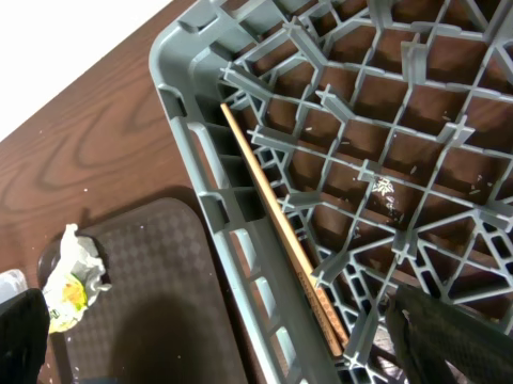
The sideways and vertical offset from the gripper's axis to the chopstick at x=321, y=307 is 3.6 inches right and 5.6 inches down.
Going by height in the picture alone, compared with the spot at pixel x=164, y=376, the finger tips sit higher.
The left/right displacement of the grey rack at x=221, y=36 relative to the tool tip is 0.2 inches right.
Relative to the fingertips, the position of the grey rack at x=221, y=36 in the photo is higher.
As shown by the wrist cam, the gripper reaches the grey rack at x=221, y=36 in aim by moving up.
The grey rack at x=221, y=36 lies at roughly 11.7 inches from the camera.
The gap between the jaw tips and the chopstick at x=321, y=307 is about 9.0 inches.
